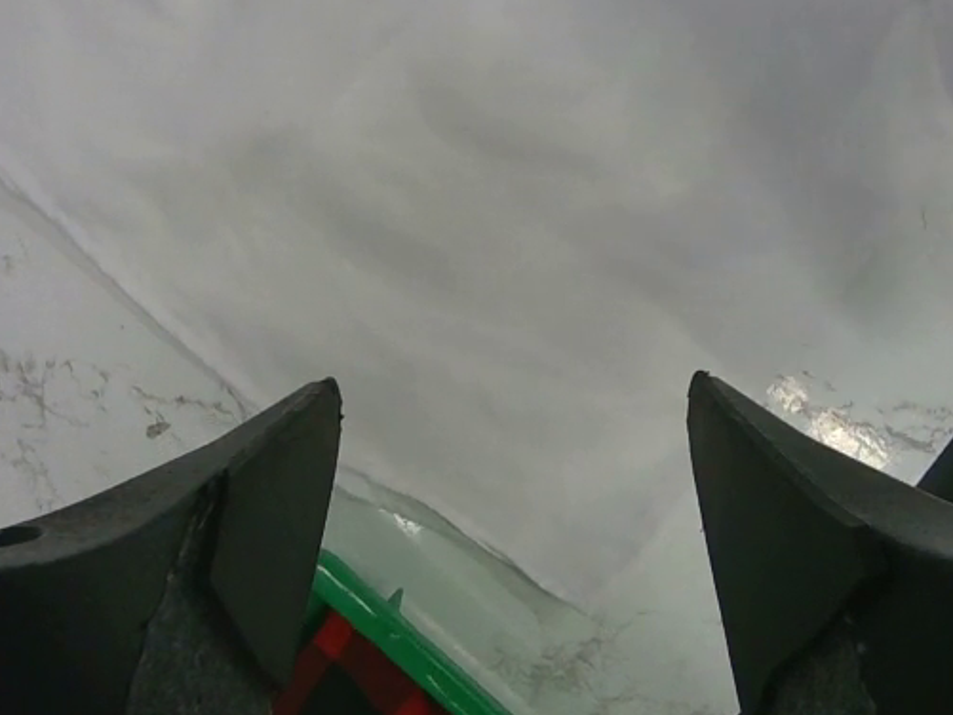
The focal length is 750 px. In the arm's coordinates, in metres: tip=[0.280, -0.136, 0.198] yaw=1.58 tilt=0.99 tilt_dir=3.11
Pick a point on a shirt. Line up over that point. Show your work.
Shirt: pixel (527, 130)
Where the gripper would land: (491, 391)
Error right in the picture ≈ 0.017 m
Error up in the picture ≈ 0.119 m
Picture right, in the arm's axes = (cos(yaw), sin(yaw)) = (cos(1.58), sin(1.58)) = (-0.009, 1.000)
Picture up, in the arm's axes = (-sin(yaw), cos(yaw)) = (-1.000, -0.009)
Move = error right × picture right + error up × picture up = 0.017 × (-0.009, 1.000) + 0.119 × (-1.000, -0.009) = (-0.119, 0.016) m
New position = tip + move = (0.280, -0.136) + (-0.119, 0.016) = (0.161, -0.120) m
Length of the move = √((-0.119)² + 0.016²) = 0.120 m
Lined up before moving (within 0.02 m)? 0.120 ≥ 0.02, so no
